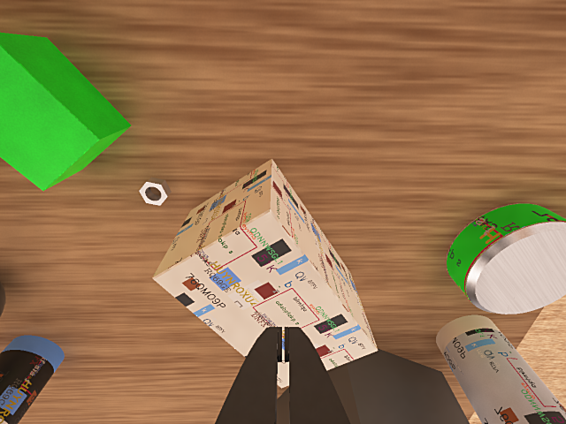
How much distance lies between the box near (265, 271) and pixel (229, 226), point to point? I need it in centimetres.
2.9 centimetres
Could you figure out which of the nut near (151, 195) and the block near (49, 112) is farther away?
the nut
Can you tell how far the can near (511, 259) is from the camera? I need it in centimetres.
18.5 centimetres
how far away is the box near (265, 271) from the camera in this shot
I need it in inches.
5.3 inches
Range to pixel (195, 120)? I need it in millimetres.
170 millimetres
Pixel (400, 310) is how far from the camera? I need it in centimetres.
25.7 centimetres
